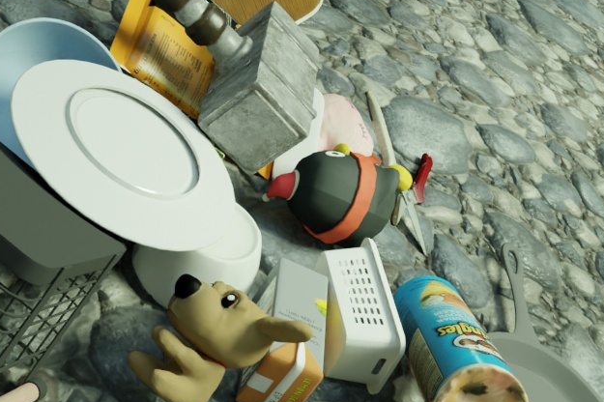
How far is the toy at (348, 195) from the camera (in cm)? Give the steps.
Opposite edges: (286, 173), (397, 223)
Physical size across the view ≈ 12.2 cm
Size in the image = √((397 − 286)² + (223 − 173)²) = 122 px
Focal length ≈ 890 px
Depth = focal length × physical size ÷ size in the image = 890 × 12.2 ÷ 122 = 89.0 cm
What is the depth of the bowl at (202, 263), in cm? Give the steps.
Opposite edges: (140, 287), (262, 236)
Physical size across the view ≈ 11.7 cm
Size in the image = √((262 − 140)² + (287 − 236)²) = 132 px
Depth = focal length × physical size ÷ size in the image = 890 × 11.7 ÷ 132 = 78.9 cm
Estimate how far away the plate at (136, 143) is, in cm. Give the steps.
Opposite edges: (20, 75), (224, 232)
Physical size across the view ≈ 21.0 cm
Size in the image = √((224 − 20)² + (232 − 75)²) = 257 px
Depth = focal length × physical size ÷ size in the image = 890 × 21.0 ÷ 257 = 72.7 cm
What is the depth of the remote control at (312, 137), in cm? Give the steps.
Opposite edges: (322, 93), (273, 178)
Physical size across the view ≈ 10.6 cm
Size in the image = √((322 − 273)² + (178 − 93)²) = 98 px
Depth = focal length × physical size ÷ size in the image = 890 × 10.6 ÷ 98 = 96.3 cm
